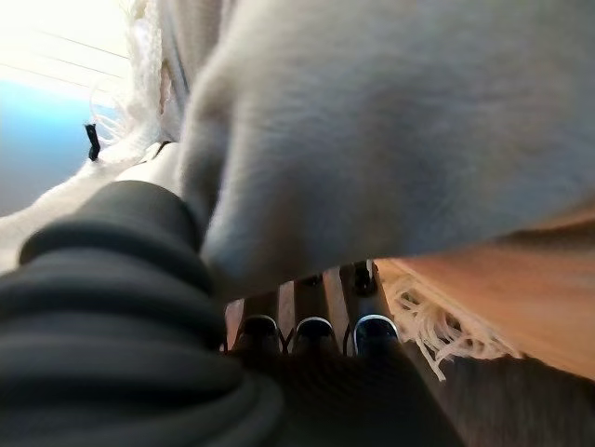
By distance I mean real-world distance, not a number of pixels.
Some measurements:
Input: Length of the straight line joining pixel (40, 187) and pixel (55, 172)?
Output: That's roughly 37 mm.
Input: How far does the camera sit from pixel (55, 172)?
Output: Close to 561 mm.
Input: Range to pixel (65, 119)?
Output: Around 572 mm.
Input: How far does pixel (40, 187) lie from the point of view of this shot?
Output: Looks like 557 mm.
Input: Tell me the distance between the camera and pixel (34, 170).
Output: Close to 557 mm.
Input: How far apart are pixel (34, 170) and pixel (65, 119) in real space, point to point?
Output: Around 111 mm, point to point.
